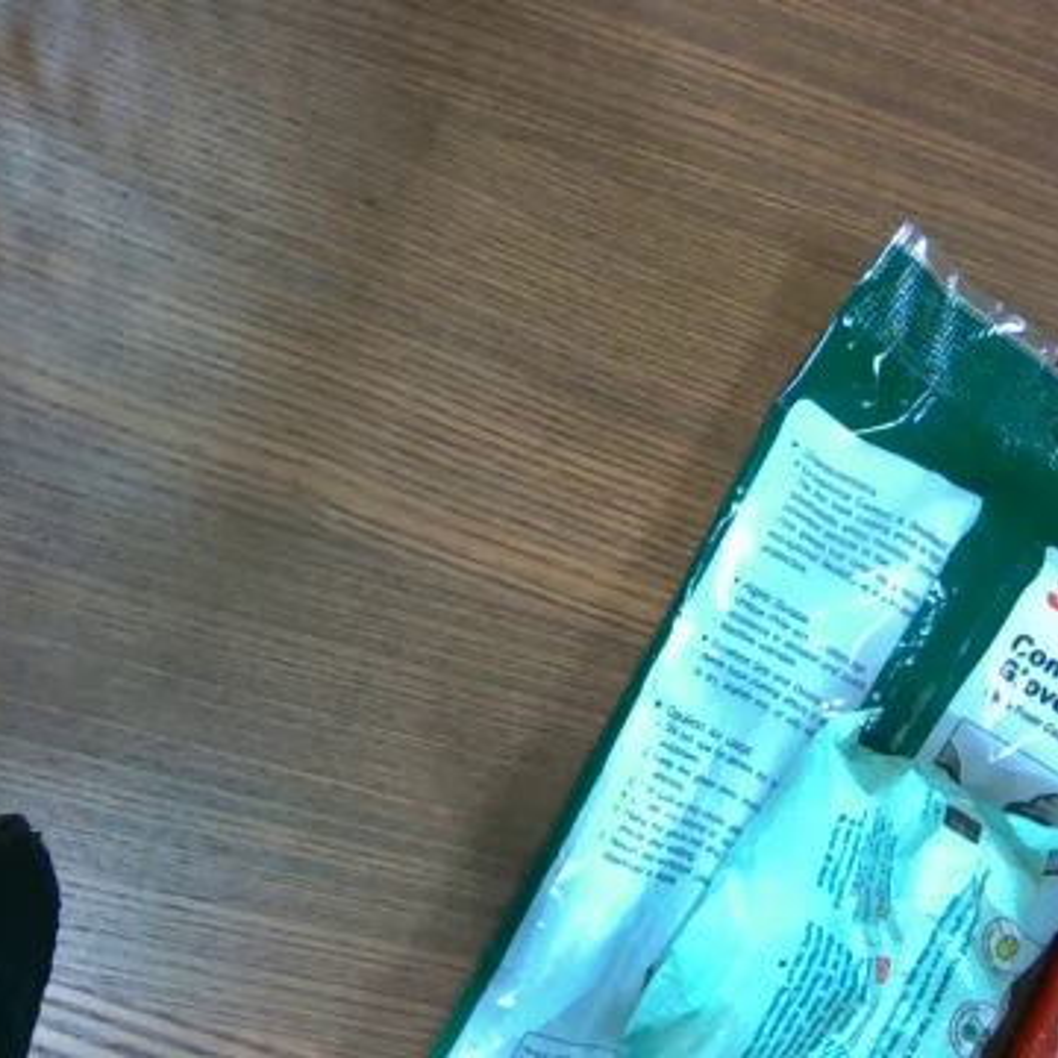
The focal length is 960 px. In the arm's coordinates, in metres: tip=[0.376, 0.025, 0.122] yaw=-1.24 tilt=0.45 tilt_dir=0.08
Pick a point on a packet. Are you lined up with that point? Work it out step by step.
Packet: at (983, 568)
Going straight down, the gripper lands at: (522, 657)
Offset right in the picture ≈ 0.109 m
Offset up in the picture ≈ 0.023 m
Picture right, in the arm's axes = (cos(yaw), sin(yaw)) = (cos(-1.24), sin(-1.24)) = (0.325, -0.946)
Picture up, in the arm's axes = (-sin(yaw), cos(yaw)) = (0.946, 0.325)
Move = offset right · picture right + offset up · picture up = 0.109 · (0.325, -0.946) + 0.023 · (0.946, 0.325) = (0.057, -0.096) m
Goal = tip + move = (0.376, 0.025) + (0.057, -0.096) = (0.433, -0.071) m
Length of the move = √(0.057² + (-0.096)²) = 0.112 m
Lined up (within 0.02 m)? 0.112 ≥ 0.02, so no
